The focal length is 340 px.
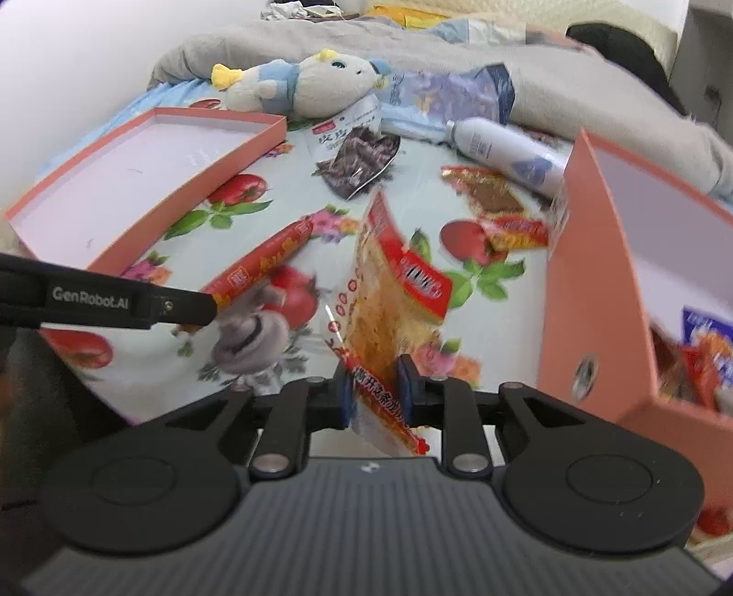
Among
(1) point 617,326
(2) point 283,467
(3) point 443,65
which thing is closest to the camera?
(2) point 283,467

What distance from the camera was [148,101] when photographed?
1.897ft

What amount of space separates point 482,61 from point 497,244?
48.8cm

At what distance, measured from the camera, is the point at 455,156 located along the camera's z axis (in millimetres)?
425

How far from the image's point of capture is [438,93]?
1.430 ft

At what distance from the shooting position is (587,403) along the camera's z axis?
0.408ft

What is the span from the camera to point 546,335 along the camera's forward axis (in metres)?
0.234

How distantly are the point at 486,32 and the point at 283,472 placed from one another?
1.110 metres

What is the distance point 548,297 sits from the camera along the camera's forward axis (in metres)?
0.262

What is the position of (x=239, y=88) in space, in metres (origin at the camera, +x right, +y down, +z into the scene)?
(-0.192, -0.282, 0.409)

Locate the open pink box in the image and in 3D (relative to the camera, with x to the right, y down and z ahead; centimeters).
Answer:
(595, 274), at (13.1, -0.5, 16.8)

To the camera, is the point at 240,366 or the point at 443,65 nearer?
the point at 240,366

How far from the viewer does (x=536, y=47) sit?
2.211 ft

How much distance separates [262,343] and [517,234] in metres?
0.265

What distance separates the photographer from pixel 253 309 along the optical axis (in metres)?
0.241

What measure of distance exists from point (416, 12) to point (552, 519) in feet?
6.531

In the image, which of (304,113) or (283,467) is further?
(304,113)

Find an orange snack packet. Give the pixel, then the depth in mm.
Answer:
(390, 298), 157 mm

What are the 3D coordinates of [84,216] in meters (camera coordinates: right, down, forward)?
(-0.357, -0.082, 0.303)
